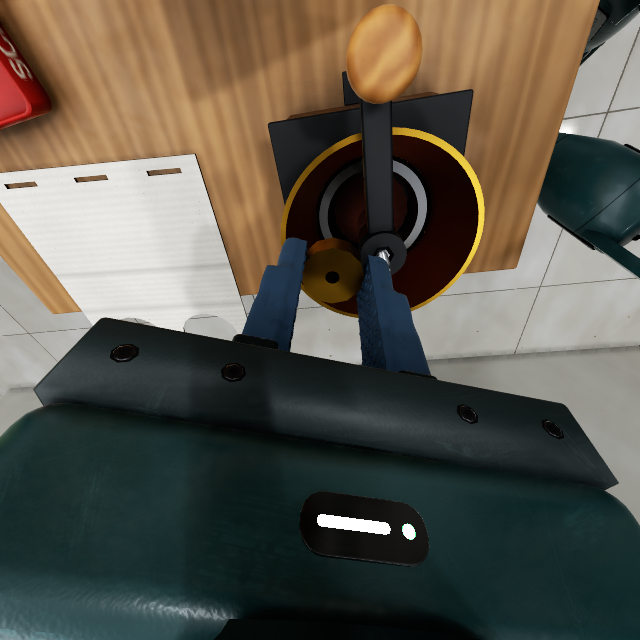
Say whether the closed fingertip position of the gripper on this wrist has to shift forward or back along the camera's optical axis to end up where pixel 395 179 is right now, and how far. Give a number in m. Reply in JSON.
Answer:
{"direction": "forward", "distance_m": 0.060}

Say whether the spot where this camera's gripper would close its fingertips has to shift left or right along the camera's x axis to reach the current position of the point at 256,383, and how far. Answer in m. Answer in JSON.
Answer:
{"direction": "left", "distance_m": 0.019}

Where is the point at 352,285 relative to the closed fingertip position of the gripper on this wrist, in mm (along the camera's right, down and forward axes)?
(9, 11, -6)

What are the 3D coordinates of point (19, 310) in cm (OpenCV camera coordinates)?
(-144.3, -4.6, 144.8)

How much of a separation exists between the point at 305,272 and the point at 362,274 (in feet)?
0.09

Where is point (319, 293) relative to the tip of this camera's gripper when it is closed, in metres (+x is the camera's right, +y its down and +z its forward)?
(-0.007, 0.014, -0.002)

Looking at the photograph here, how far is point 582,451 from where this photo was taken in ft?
0.21

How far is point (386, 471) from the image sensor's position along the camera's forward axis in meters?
0.05

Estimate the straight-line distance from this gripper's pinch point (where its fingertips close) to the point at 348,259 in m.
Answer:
0.02

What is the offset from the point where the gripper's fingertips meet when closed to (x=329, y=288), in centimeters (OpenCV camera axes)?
(-0.2, 1.2, -0.5)

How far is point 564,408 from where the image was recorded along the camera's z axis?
0.07 meters

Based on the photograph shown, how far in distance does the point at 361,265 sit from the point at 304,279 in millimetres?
27

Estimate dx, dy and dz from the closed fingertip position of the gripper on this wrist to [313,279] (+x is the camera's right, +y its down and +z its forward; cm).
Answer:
(-0.9, 0.8, -0.7)

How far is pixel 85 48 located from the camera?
0.23m

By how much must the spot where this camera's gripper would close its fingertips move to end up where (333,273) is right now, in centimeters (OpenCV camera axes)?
(0.0, 0.4, 0.1)

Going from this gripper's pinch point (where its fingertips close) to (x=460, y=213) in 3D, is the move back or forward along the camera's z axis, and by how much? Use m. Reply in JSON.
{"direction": "forward", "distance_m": 0.034}

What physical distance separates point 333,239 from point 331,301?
0.03 meters

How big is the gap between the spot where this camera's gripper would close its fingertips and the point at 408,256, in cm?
10.3

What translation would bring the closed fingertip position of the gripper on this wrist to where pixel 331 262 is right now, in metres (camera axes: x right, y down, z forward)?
(-0.001, 0.001, -0.013)

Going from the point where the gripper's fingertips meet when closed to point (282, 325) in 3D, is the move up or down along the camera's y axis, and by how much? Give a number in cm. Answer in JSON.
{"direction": "down", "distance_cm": 2.9}
